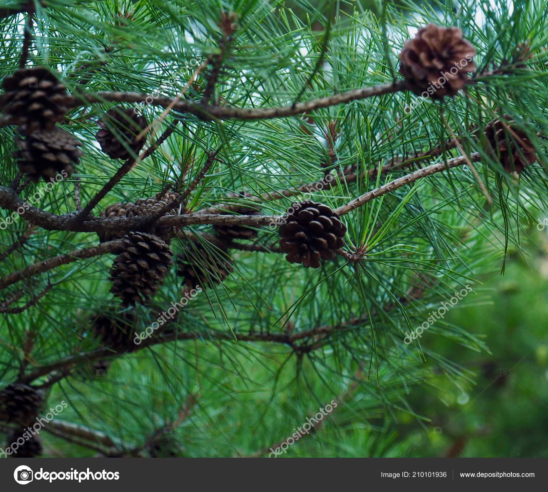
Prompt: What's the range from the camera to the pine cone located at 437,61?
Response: About 20.7 inches from the camera.

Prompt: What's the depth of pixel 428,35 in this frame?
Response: 21.2 inches or so.

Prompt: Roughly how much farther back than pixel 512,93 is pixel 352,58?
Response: 4.1 inches more distance.

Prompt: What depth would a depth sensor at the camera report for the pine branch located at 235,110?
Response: Looks like 20.7 inches.

